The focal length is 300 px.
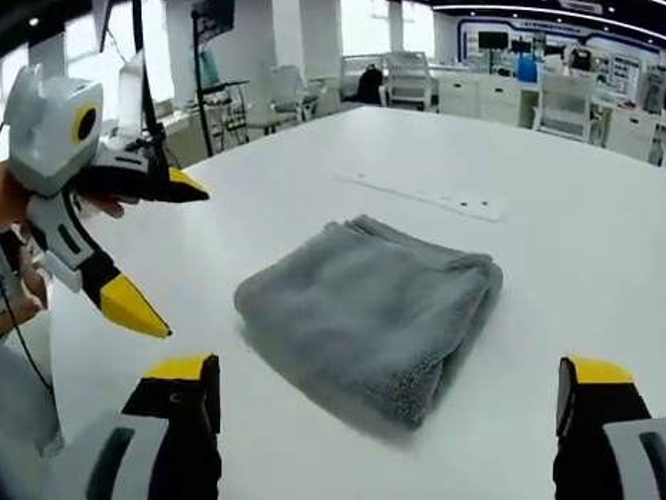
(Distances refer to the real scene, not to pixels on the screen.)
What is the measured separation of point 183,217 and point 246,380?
14.57 inches

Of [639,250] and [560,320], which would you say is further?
[639,250]

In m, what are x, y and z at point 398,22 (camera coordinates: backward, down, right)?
(-4.998, -4.836, 1.197)

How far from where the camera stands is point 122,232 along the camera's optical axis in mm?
498

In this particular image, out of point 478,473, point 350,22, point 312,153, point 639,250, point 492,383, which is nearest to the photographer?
point 478,473

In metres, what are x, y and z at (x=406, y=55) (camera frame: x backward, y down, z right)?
(-2.410, -1.872, 0.648)

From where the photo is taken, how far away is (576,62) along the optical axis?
3.208 m

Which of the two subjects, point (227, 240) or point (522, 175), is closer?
point (227, 240)

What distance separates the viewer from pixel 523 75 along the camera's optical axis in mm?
2318

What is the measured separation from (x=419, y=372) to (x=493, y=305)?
0.414ft

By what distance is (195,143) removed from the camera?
202.5cm

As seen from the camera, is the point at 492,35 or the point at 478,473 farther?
the point at 492,35

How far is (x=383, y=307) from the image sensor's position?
0.762 feet

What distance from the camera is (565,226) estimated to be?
330mm

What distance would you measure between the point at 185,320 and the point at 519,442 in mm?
324

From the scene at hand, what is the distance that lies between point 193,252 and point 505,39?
597.7 cm

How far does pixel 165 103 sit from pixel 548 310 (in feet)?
10.762

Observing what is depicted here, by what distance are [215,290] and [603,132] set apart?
2713 millimetres

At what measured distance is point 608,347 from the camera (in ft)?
0.580

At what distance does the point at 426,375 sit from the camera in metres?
0.177

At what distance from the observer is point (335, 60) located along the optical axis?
398.8 centimetres

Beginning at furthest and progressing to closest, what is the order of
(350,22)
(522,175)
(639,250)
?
(350,22), (522,175), (639,250)

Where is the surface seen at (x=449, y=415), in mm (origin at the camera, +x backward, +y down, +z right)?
(-182, 120, 78)
